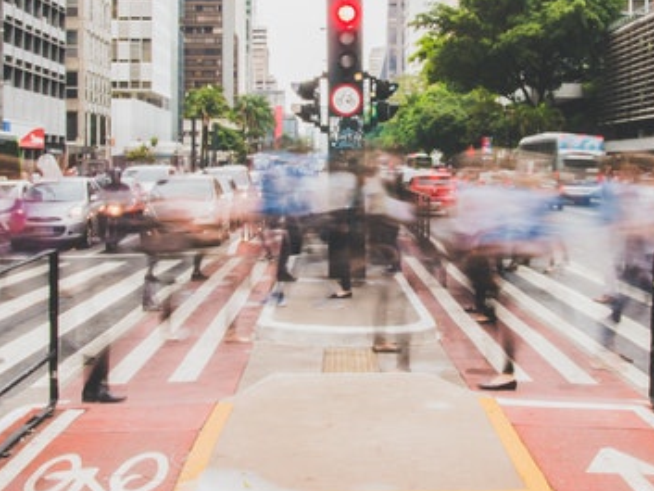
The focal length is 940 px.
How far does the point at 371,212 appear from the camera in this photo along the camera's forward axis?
43.8 feet

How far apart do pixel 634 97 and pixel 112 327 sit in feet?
163

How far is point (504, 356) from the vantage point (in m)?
9.22

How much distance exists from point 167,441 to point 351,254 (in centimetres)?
762

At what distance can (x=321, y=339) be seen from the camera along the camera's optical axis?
10453mm

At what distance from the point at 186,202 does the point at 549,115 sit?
1753 inches

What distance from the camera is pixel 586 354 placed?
387 inches

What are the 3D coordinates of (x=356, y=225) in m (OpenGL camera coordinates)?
(0.44, 0.31, -13.66)

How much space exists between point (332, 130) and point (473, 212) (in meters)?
6.02

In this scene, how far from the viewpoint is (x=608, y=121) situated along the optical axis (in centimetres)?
6191

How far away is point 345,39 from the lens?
545 inches

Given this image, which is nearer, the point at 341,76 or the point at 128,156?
the point at 341,76

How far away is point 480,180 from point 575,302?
12.6ft

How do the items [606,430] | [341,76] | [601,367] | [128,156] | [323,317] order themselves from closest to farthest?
[606,430], [601,367], [323,317], [341,76], [128,156]

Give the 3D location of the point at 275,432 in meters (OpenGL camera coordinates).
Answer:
(-0.34, -1.25, -6.45)

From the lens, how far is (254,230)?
24.0 metres

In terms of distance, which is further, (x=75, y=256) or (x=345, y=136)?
(x=75, y=256)

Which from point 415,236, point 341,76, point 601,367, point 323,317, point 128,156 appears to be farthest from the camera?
point 128,156

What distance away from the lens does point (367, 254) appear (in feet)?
47.9

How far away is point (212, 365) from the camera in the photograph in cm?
924

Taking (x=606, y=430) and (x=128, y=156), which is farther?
(x=128, y=156)

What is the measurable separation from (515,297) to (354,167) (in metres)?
3.42

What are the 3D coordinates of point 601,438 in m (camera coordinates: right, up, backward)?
(1.88, -1.31, -6.45)
